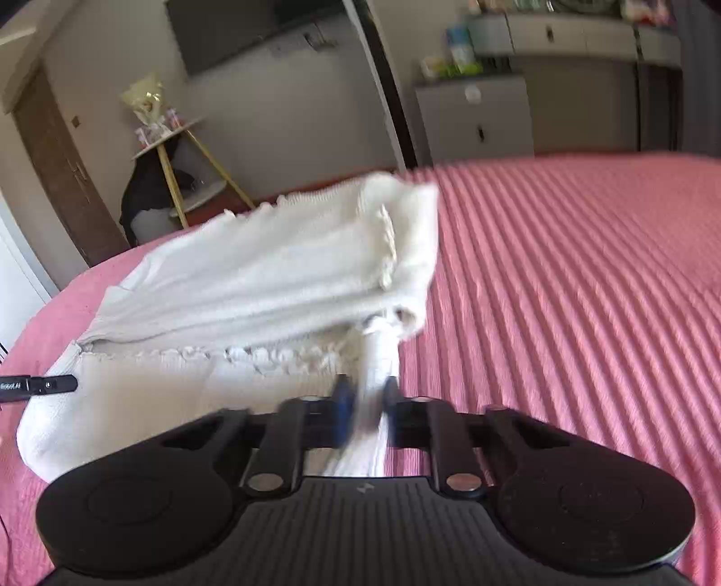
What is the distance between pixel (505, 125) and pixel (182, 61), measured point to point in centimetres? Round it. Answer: 170 centimeters.
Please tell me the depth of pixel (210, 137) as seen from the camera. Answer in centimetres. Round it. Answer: 165 centimeters.
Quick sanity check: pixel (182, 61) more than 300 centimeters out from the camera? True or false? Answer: False.
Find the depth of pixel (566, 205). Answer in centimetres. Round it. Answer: 25 centimeters.
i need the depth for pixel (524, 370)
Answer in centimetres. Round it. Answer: 16 centimeters.
